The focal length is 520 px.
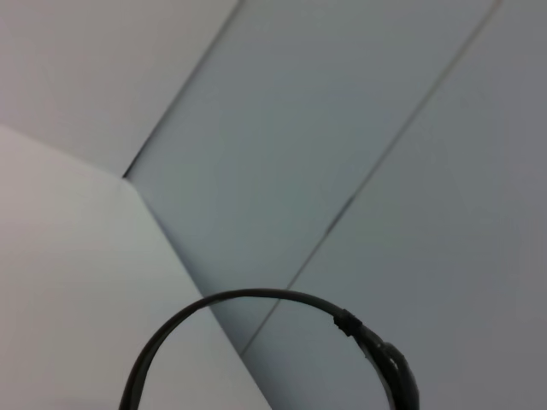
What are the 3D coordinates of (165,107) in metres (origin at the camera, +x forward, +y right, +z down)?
(0.789, -0.173, -0.151)

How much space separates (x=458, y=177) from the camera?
0.44 m

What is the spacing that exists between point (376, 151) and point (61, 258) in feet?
1.05

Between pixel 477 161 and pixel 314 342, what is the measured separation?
221mm

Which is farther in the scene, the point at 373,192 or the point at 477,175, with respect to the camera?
the point at 373,192

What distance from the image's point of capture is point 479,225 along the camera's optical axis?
1.355 feet

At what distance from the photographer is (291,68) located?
64.3 centimetres

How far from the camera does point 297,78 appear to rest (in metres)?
0.63

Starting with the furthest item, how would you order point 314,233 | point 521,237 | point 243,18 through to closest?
1. point 243,18
2. point 314,233
3. point 521,237

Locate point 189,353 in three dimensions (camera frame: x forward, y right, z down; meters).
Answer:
(0.481, -0.083, 0.136)

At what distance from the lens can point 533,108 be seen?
0.41 meters

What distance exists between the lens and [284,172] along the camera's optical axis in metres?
0.59

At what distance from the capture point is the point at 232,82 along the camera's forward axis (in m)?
0.71

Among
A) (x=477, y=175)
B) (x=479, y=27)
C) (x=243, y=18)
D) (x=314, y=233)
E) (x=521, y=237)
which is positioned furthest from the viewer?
(x=243, y=18)

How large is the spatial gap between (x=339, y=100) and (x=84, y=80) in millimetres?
364

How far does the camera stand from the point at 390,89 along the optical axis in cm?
52.8

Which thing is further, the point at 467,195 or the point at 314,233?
the point at 314,233

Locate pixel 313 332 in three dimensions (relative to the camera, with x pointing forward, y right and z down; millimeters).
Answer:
(497, 33, 122)

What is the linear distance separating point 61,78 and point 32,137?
0.307 ft

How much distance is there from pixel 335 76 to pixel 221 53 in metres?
0.23

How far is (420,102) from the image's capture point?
498 millimetres

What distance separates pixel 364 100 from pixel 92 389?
1.224ft

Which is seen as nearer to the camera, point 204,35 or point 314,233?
point 314,233
